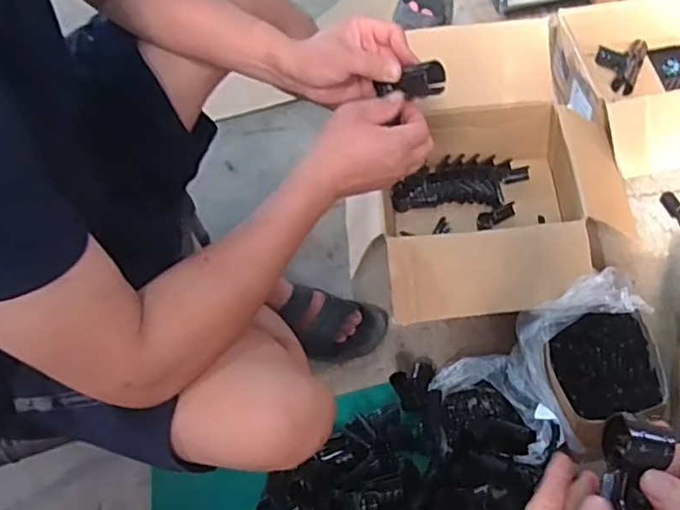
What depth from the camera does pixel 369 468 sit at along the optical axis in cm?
76.2

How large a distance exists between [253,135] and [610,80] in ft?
2.310

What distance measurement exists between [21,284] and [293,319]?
502mm

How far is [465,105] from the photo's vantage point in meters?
1.095

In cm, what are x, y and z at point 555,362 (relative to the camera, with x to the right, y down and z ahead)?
(31.9, 15.7, 83.2)

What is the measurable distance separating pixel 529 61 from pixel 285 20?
1.369ft

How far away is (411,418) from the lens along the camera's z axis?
0.860 m

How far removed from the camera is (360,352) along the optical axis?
3.190 ft

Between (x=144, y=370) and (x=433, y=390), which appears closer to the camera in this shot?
(x=144, y=370)

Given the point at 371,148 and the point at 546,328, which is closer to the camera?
the point at 371,148

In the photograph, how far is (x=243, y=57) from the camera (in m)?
0.756

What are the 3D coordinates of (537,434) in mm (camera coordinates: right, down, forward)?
(276, 249, 778)

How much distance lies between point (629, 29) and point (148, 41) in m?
0.866

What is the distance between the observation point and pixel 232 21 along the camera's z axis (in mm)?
753

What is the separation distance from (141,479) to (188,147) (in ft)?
1.587

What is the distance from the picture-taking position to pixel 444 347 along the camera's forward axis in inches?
37.77

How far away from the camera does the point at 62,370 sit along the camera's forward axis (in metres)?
0.545

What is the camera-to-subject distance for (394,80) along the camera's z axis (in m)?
0.679

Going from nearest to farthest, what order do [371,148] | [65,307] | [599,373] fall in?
[65,307]
[371,148]
[599,373]

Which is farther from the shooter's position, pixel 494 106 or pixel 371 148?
pixel 494 106

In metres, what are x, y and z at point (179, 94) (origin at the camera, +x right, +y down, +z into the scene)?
(-0.186, -0.192, 0.865)

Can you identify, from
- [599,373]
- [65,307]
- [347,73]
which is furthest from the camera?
[599,373]

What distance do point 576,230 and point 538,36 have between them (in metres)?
0.388
